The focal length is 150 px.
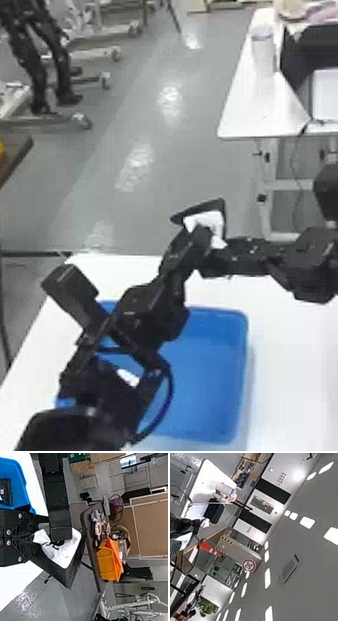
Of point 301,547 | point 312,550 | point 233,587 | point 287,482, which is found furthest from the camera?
point 233,587

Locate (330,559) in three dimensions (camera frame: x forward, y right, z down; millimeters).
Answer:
(2965, 1359, 411)

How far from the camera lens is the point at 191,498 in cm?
103.2

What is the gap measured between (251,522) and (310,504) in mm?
3815

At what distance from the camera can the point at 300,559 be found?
4.178 meters

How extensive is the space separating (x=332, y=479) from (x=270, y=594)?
13.371ft

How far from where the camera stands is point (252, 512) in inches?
349.13

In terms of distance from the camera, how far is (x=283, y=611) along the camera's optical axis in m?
3.428

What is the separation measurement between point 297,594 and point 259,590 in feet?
8.854

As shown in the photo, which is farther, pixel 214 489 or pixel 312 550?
pixel 312 550

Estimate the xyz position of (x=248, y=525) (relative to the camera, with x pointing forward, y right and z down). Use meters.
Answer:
(9.046, -0.385, -0.686)

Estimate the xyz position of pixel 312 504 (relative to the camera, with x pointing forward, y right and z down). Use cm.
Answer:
(569.0, 201.8, -115.0)

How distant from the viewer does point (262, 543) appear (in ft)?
30.427

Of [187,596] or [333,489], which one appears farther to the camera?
[333,489]

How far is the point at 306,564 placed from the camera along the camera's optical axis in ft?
12.120

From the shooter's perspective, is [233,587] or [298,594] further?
[233,587]

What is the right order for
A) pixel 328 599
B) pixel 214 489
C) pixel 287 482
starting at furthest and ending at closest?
pixel 287 482 > pixel 328 599 > pixel 214 489

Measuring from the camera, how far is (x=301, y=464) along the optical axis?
8229 millimetres

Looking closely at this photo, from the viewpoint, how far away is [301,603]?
9.898ft

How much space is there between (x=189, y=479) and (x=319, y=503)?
14.107 feet

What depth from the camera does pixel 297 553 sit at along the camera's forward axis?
4480 mm

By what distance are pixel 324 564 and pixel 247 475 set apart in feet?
12.066

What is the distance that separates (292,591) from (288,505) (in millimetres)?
6087
